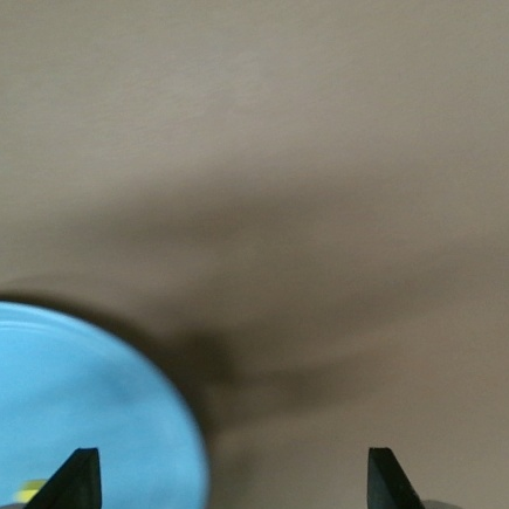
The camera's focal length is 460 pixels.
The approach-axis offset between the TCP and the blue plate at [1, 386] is 6.2 cm.
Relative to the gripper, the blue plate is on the left.
